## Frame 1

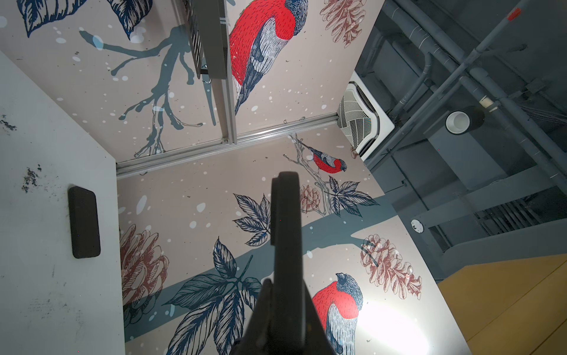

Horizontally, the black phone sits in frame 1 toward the left.
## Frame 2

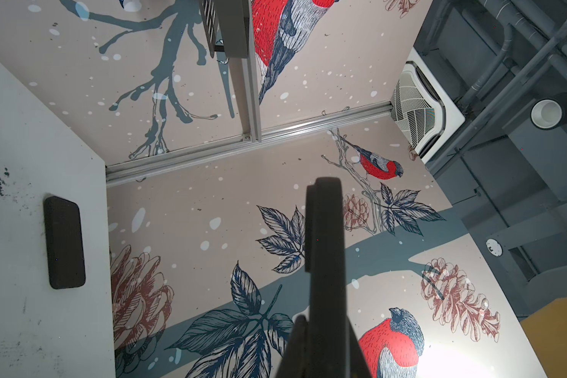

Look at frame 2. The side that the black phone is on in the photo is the left.
